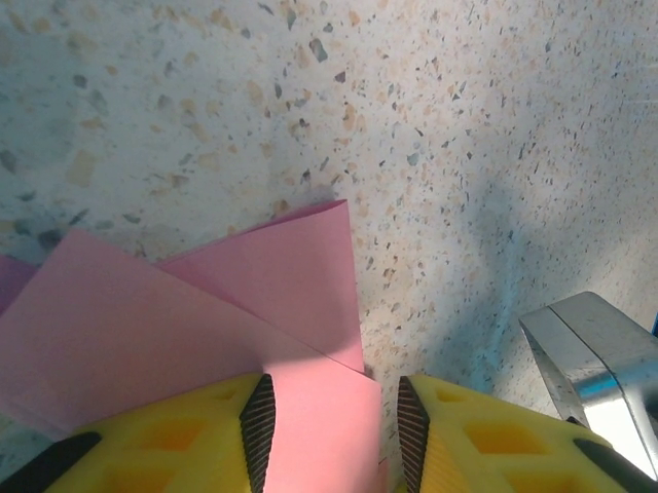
> Does reaching the paper plane at x=206, y=318 mean moving the hand left or right? Answer in JSON.
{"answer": "left"}
> The paper plane at x=206, y=318 is how far from the camera? Use cm. Answer in JSON.
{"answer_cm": 8.0}
